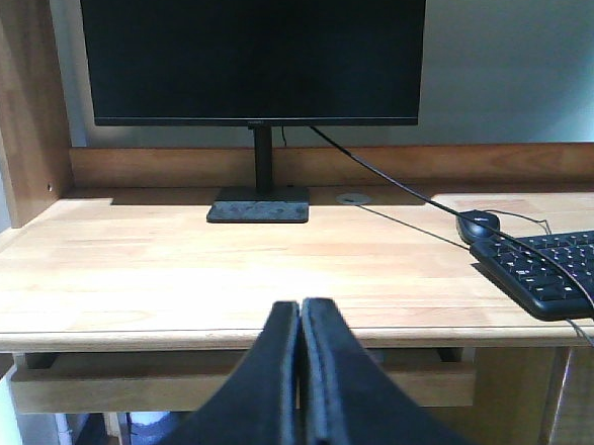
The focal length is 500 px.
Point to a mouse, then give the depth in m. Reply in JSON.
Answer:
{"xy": [479, 225], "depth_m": 0.707}

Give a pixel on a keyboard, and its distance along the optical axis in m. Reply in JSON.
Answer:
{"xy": [544, 287], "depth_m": 0.571}

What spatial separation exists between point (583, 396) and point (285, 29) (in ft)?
2.111

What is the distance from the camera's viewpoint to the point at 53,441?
1.053 m

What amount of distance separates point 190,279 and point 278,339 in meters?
0.571

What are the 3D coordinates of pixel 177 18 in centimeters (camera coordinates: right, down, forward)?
(-18.3, -31.3, 76.9)

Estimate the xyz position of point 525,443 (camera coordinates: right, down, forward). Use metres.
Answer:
(0.299, 0.290, 0.665)

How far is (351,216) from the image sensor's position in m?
0.859

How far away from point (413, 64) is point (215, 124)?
0.336 m

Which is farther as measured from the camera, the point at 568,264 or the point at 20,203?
the point at 20,203

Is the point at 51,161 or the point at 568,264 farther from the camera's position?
the point at 51,161

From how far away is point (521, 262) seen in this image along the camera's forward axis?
620 millimetres

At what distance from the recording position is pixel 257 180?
965 mm

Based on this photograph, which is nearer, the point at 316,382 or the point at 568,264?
the point at 316,382

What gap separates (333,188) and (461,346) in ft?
1.646

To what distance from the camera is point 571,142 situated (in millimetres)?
1016

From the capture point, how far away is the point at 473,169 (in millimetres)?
1018

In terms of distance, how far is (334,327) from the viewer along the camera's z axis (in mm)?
105

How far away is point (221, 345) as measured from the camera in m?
0.545

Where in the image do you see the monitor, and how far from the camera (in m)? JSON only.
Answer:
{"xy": [252, 56], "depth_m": 0.791}
